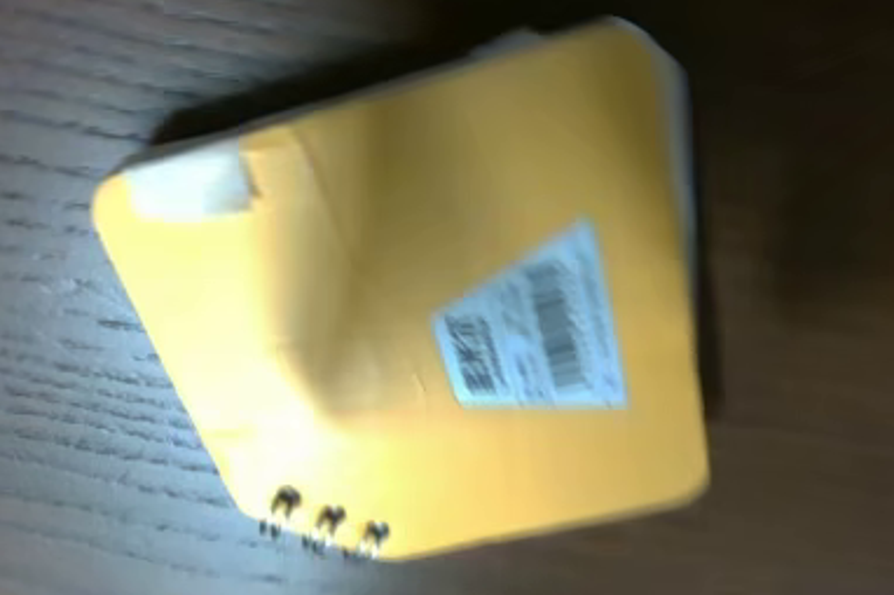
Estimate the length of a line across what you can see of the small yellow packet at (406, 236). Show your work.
True size ≈ 8.1 cm
Opposite edges: (372, 57), (465, 544)
Size in the image = √((465 − 372)² + (544 − 57)²) = 496 px
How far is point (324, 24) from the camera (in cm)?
10.6
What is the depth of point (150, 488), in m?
0.148
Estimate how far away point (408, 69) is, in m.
0.109
